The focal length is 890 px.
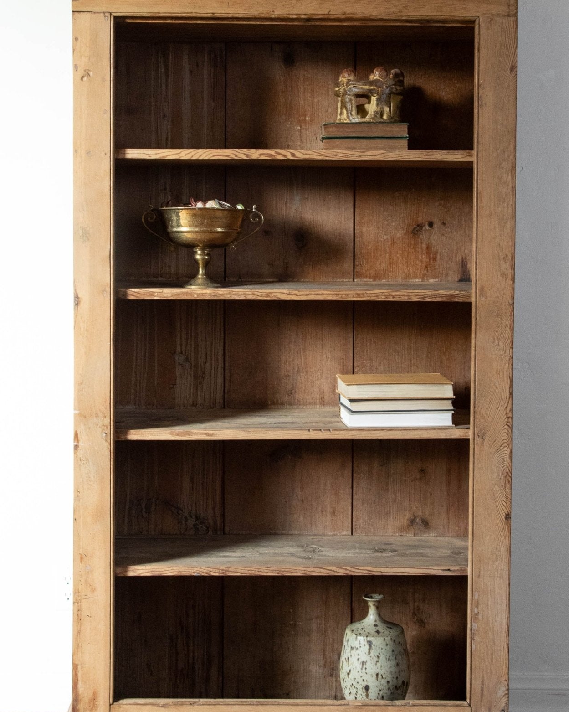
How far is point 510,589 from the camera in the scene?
239 centimetres

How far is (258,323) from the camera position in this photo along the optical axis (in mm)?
2523

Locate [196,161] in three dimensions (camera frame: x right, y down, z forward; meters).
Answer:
(-0.22, -0.49, 2.23)

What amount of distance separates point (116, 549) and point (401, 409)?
844 mm

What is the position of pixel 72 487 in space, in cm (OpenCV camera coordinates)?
(-60, 37, 253)

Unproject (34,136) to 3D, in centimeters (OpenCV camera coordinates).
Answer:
(-71, -63, 254)

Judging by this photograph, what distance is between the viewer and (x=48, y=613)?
260 cm

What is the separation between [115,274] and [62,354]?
0.50 metres

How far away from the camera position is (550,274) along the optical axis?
8.47ft

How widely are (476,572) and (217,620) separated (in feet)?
2.58

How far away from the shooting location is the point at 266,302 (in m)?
2.51

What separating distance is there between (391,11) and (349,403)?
97 centimetres

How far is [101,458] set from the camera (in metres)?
2.19

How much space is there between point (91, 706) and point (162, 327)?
1004 mm

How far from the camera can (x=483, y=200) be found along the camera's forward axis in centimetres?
217

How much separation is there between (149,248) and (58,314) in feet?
1.11

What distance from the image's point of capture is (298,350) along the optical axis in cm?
252

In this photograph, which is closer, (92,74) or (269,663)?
(92,74)

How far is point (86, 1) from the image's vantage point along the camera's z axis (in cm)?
214

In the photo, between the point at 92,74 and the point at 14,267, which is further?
the point at 14,267
